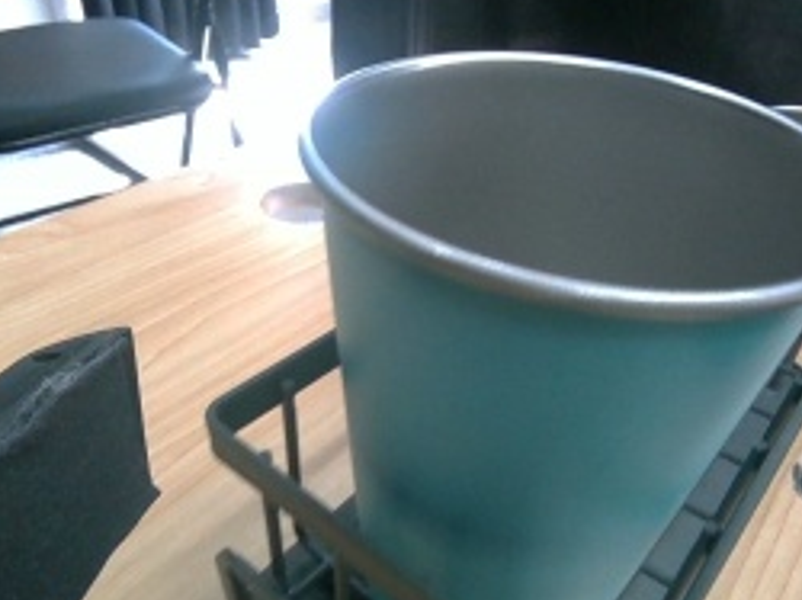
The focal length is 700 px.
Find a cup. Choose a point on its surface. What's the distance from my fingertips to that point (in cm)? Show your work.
Where the fingertips would meet: at (470, 383), depth: about 11.4 cm
Cup: at (598, 226), depth: about 15.1 cm
Ahead = object depth - fingertip depth = 15.1 - 11.4 = 3.7 cm
Right of the fingertips: about 3.1 cm
Down from the fingertips: about -3.2 cm
Distance = sqrt(ahead^2 + right^2 + down^2) = sqrt(3.7^2 + 3.1^2 + (-3.2)^2) = 5.8 cm
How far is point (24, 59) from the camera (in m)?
1.04
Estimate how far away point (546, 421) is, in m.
0.09
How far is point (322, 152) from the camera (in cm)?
11.2
